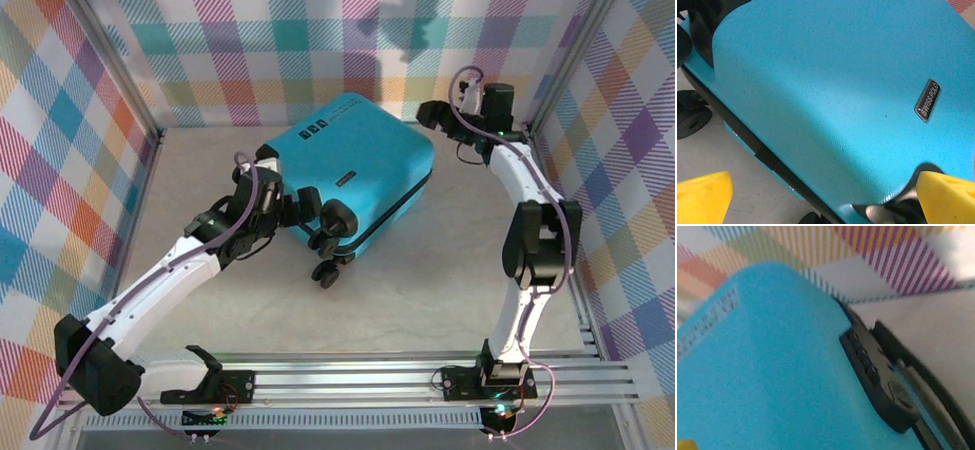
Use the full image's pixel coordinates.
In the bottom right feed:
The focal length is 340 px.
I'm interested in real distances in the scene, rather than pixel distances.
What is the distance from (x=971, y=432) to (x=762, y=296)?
0.558 feet

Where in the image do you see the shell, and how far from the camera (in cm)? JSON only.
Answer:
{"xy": [751, 422], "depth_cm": 17.0}

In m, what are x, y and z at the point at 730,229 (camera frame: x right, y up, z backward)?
(-0.119, 0.136, -0.436)

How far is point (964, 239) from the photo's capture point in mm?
316

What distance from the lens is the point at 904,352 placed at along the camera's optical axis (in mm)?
298

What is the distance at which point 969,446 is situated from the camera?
228mm

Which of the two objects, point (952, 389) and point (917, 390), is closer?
point (917, 390)

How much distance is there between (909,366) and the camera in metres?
0.292

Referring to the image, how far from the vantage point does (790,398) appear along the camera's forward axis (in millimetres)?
169

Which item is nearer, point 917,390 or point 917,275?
point 917,390

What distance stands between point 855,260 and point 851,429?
28.9 cm

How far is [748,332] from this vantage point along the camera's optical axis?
0.211 metres

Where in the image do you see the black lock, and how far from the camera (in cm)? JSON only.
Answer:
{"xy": [876, 376], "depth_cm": 18.3}

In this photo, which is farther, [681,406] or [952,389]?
[952,389]

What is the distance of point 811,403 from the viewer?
0.165m

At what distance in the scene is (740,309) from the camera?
0.234 meters

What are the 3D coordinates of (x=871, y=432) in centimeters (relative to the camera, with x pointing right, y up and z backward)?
(2.1, -4.3, -15.8)

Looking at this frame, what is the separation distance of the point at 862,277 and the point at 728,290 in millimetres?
216

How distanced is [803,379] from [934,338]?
0.758ft
